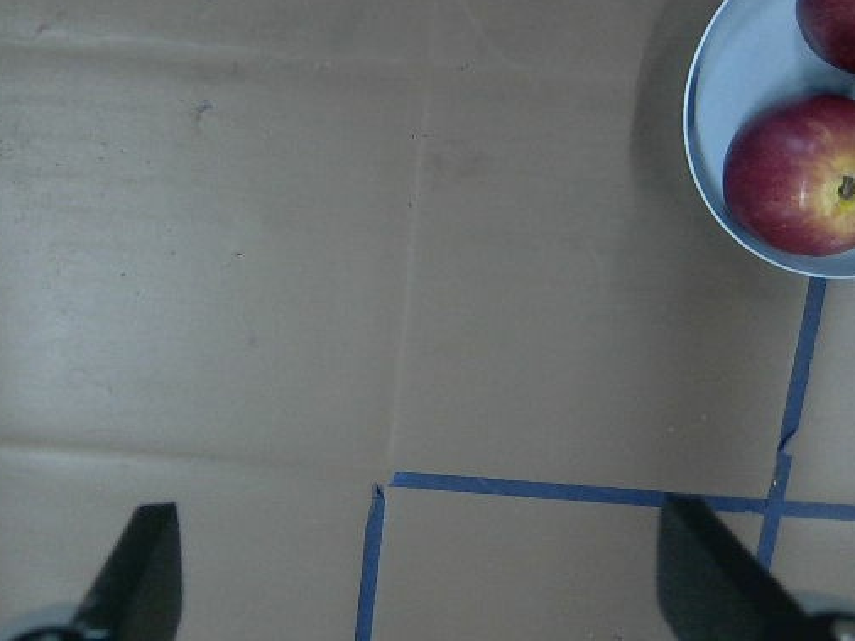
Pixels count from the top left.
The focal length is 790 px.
- lateral move to align with the apple seen at [810, 166]: right by 19.6cm
- the apple seen at [810, 166] offset above or below gripper aim (wrist camera): up by 6.9cm
